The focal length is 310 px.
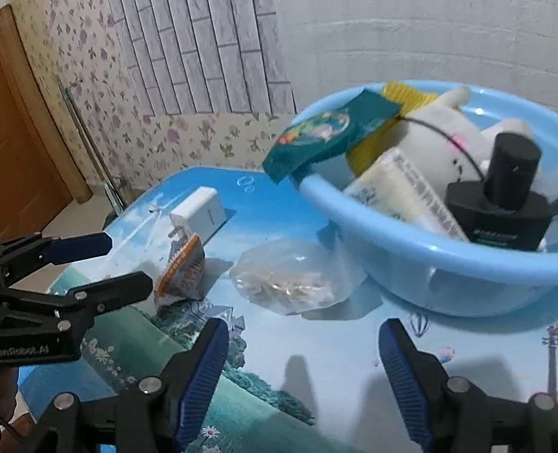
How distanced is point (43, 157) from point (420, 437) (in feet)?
7.207

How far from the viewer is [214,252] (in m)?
0.273

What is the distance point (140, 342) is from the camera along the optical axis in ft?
0.685

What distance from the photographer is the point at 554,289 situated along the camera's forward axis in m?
0.162

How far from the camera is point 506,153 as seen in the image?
0.103m

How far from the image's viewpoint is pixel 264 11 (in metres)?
0.623

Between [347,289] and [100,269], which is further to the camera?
[100,269]

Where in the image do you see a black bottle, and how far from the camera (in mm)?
(506, 204), 116 mm

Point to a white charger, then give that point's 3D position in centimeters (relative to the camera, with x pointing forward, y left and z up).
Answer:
(198,214), at (26.9, 7.1, 1.1)

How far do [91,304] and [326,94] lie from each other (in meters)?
0.709

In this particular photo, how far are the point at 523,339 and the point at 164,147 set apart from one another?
1235 mm

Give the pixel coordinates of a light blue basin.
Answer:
[461,275]

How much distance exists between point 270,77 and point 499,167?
74.2 centimetres

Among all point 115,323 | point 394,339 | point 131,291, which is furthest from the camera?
point 115,323

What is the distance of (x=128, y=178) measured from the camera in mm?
1443

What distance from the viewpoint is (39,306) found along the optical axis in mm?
123

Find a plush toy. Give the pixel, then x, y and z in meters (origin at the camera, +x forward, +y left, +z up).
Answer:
(435, 122), at (0.157, -0.089, 0.061)

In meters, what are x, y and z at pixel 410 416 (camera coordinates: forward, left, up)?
(0.071, -0.037, -0.054)

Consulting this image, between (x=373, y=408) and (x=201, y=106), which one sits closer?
(x=373, y=408)

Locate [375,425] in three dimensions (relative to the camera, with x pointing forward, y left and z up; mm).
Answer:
(135, -50, -105)

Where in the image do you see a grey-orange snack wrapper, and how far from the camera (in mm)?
(183, 273), 219 mm

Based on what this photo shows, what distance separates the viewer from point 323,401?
0.503 ft
